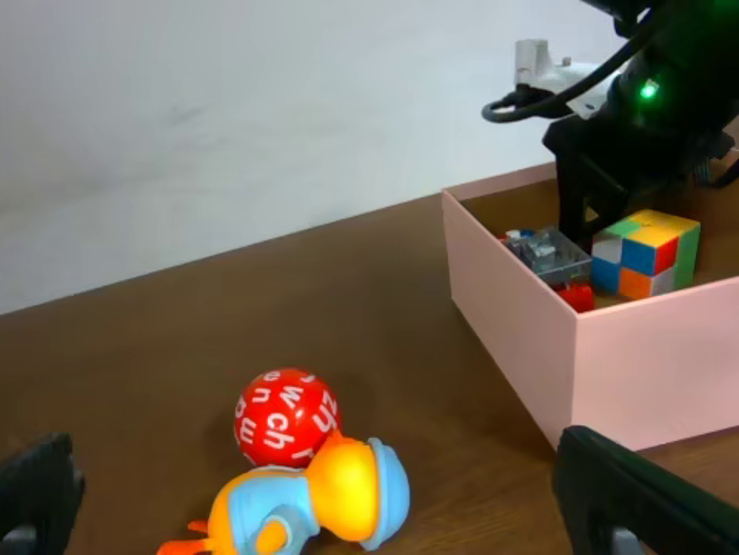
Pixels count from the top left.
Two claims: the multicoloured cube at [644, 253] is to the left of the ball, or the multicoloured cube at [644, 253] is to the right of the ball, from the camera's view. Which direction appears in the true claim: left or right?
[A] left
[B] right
B
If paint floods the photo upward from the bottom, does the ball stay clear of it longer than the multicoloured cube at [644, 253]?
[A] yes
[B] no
B
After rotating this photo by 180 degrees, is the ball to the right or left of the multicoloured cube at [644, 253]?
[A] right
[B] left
A
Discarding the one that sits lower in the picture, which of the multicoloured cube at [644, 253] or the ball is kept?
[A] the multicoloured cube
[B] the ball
A
